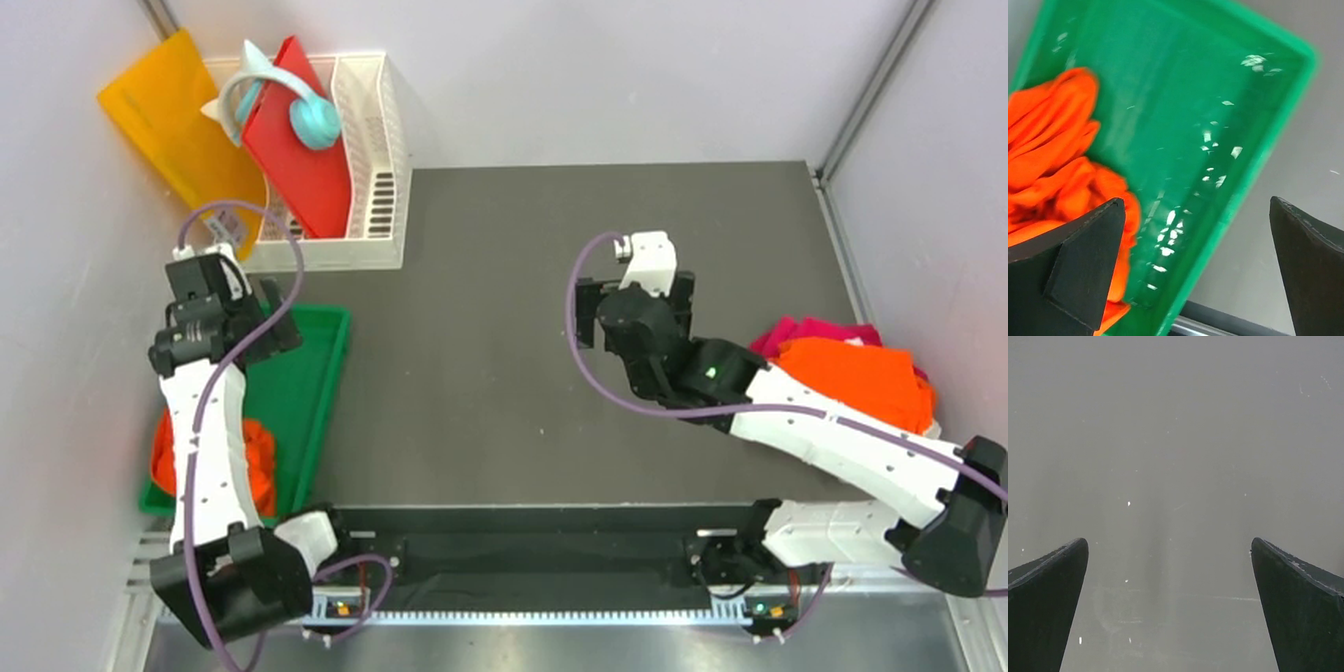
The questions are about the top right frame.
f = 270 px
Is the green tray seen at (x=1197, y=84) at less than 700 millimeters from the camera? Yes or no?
Yes

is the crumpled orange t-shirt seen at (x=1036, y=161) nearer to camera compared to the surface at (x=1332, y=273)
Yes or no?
No

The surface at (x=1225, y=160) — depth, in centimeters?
31.9

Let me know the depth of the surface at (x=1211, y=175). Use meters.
0.323

